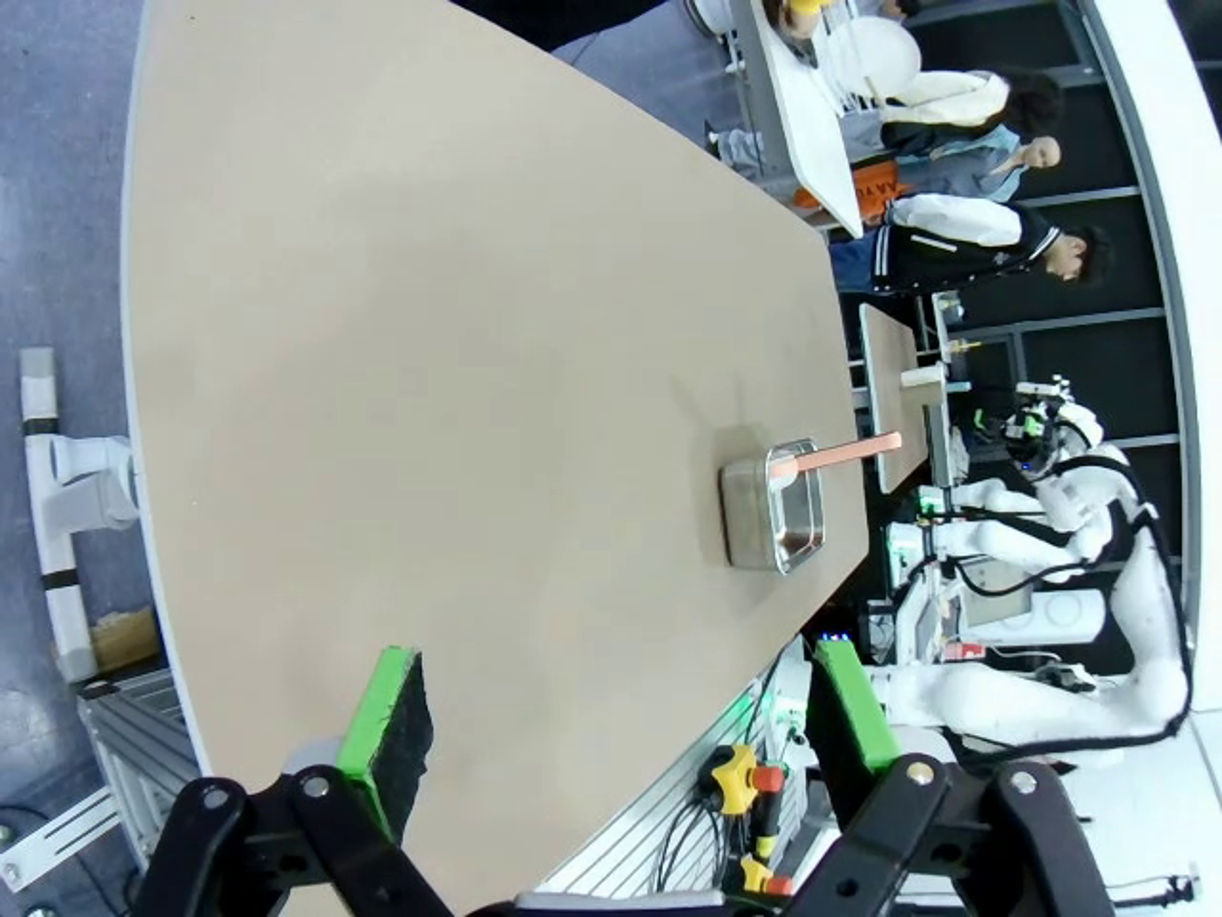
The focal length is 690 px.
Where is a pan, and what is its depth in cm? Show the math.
Pixel: (774, 511)
Opposite edges: (766, 453), (779, 574)
Apparent size = sqrt((779 - 766)**2 + (574 - 453)**2) = 122 px
True size ~ 11.7 cm
Depth = focal length * true size / apparent size = 690 * 11.7 / 122 = 66.2 cm
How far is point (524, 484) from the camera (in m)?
0.429
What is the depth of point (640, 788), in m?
0.506
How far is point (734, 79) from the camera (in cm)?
348.3
